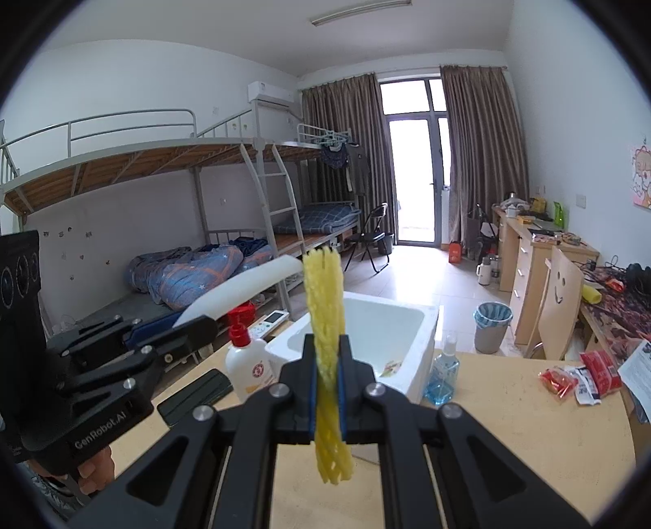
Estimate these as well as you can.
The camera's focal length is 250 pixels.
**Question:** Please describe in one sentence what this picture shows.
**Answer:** The picture shows a dormitory-style room with metal bunk beds, desks, and brown curtains beside a bright glass door, while a black gripper in the foreground holds a yellow, stringy object above a wooden table bearing a white container and several bottles.

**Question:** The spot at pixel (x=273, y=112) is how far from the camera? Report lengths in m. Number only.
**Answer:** 3.05

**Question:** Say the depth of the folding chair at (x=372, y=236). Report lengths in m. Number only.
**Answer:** 2.90

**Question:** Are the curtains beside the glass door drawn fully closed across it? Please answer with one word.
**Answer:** No

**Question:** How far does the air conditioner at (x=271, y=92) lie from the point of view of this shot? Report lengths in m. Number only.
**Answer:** 2.70

